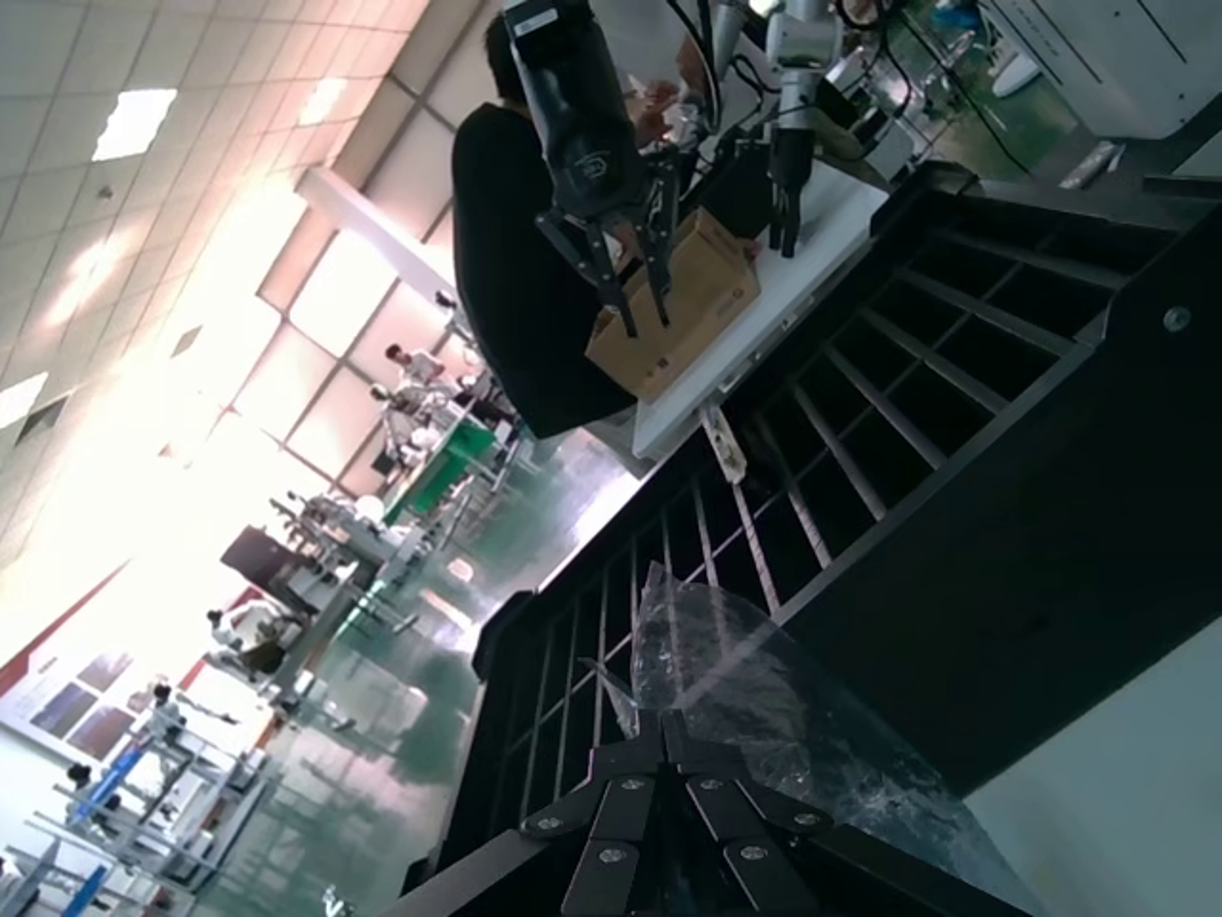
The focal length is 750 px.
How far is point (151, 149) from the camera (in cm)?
482.6
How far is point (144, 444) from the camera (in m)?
7.373
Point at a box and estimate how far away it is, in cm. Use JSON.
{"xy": [715, 285], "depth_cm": 131.2}
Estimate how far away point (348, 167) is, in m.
7.271
